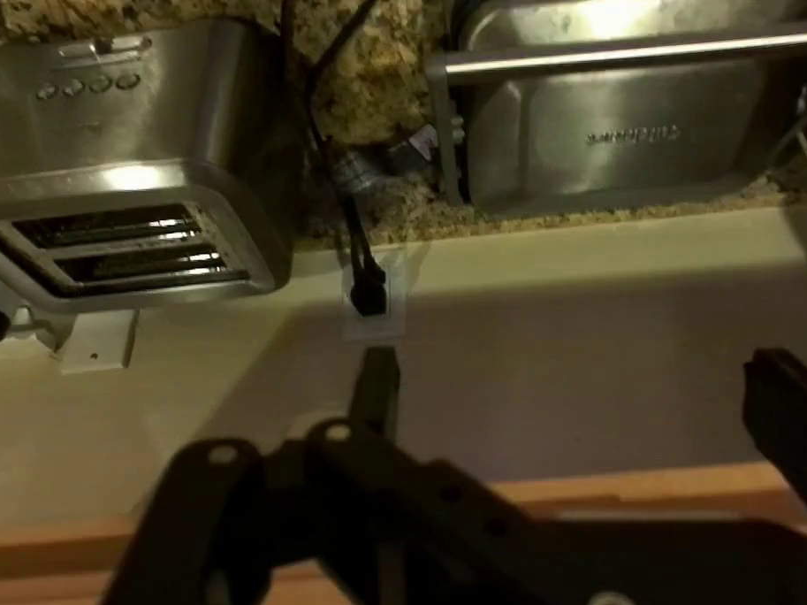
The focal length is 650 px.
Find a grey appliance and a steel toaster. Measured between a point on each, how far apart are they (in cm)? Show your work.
Grey appliance: pixel (616, 103), depth ≈ 51.3 cm
Steel toaster: pixel (114, 191), depth ≈ 49.6 cm
Offset across the image ≈ 39.5 cm
Depth offset = 51.3 - 49.6 = 1.7 cm
Distance = √(offset across the image² + depth offset²) = √(39.5² + 1.7²) = 39.5 cm
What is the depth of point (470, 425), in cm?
61.4
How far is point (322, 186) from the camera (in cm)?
75.2
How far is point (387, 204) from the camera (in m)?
0.74
